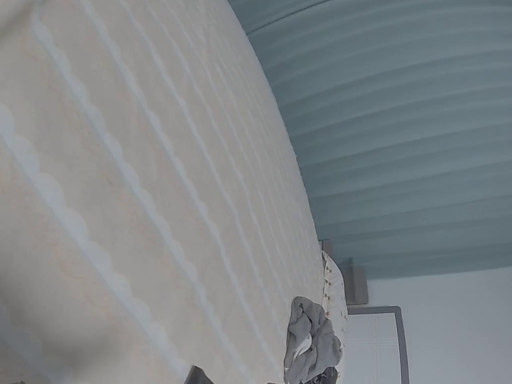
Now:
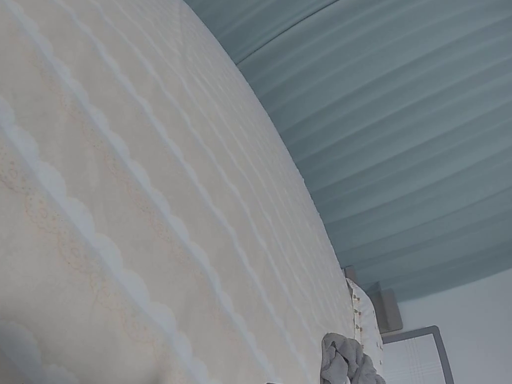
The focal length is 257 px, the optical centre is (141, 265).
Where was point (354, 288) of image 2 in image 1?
[328, 261]
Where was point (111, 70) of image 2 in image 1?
[159, 71]
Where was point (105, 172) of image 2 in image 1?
[161, 169]
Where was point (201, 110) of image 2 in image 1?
[219, 101]
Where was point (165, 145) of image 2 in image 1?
[195, 141]
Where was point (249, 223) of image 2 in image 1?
[247, 203]
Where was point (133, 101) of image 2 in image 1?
[174, 102]
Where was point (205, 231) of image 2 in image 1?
[217, 211]
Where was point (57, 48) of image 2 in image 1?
[123, 52]
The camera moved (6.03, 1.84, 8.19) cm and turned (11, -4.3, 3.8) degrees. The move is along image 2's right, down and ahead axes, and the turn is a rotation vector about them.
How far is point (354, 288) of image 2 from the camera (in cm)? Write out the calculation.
In image 1: (328, 261)
Lens distortion: too large to triangulate
Estimated depth ≈ 106.6 cm
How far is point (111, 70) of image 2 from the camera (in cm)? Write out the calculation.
In image 1: (159, 71)
Lens distortion: too large to triangulate
Estimated depth ≈ 22.5 cm
